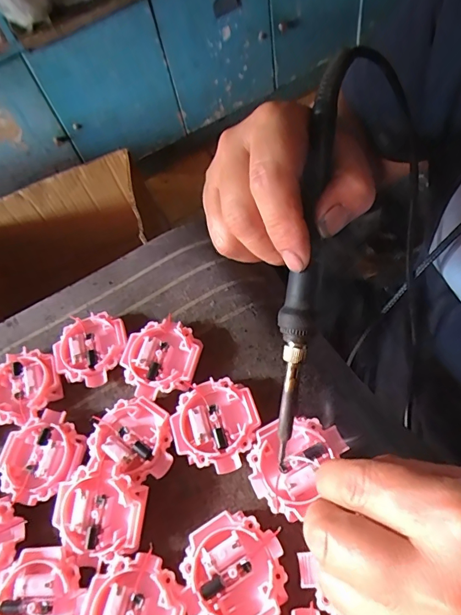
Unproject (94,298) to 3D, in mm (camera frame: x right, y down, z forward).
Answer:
(-108, -7, 332)

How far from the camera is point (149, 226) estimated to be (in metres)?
0.781

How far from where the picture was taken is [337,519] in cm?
16.2

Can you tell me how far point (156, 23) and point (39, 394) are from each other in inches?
47.50

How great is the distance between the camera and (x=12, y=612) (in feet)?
0.724

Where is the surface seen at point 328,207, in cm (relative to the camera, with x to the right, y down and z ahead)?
(4.6, -4.7, 19.7)

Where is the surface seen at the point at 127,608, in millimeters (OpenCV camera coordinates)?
(-52, 153, 213)

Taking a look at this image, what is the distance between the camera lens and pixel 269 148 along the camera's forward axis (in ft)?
0.633

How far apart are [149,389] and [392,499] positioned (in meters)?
0.166

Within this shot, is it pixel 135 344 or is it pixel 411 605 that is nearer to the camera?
pixel 411 605

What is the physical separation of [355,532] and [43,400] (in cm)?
21.6

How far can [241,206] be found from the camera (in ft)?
0.665

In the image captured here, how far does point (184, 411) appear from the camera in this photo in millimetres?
258

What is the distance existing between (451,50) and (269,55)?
125.7 centimetres

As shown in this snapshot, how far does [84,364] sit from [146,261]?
0.098m

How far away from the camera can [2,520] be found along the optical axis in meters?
0.246

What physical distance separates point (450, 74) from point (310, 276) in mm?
159

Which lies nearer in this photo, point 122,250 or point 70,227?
point 70,227

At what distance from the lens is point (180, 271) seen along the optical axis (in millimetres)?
326

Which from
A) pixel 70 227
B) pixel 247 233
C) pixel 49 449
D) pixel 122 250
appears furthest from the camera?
pixel 122 250

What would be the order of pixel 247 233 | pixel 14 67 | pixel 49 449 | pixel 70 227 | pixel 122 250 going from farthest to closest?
pixel 14 67 → pixel 122 250 → pixel 70 227 → pixel 49 449 → pixel 247 233

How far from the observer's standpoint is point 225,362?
0.282 metres

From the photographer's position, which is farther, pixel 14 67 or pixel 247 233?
pixel 14 67
